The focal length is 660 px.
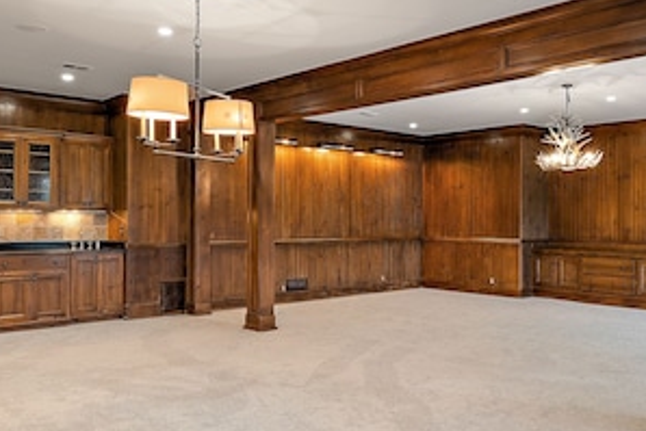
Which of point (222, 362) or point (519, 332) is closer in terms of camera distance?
point (222, 362)

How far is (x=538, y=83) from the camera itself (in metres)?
7.07

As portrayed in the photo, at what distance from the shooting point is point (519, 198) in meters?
10.5

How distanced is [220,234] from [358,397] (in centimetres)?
481

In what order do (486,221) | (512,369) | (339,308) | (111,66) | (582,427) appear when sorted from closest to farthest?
1. (582,427)
2. (512,369)
3. (111,66)
4. (339,308)
5. (486,221)

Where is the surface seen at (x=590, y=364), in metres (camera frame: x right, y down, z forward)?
(2.36, 1.32, 5.56)

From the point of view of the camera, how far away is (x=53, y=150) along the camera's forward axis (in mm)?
8320

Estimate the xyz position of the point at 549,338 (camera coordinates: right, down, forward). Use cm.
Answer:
(242, 132, 677)

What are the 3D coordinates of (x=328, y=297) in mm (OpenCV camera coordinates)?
(120, 1320, 10412)

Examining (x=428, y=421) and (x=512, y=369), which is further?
(x=512, y=369)

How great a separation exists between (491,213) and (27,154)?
6.93 m

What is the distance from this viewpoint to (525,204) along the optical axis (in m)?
10.5

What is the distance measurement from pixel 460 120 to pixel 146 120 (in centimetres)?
615

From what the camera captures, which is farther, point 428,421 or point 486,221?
point 486,221

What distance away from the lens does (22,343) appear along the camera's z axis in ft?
22.2

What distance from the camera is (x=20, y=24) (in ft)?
17.7

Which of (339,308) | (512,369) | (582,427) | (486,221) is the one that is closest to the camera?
(582,427)

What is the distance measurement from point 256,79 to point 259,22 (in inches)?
86.0

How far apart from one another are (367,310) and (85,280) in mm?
3573

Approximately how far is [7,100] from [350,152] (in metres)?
5.00

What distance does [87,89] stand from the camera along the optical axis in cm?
804

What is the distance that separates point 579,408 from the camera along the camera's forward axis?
14.1 feet

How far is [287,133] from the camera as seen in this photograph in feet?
33.2
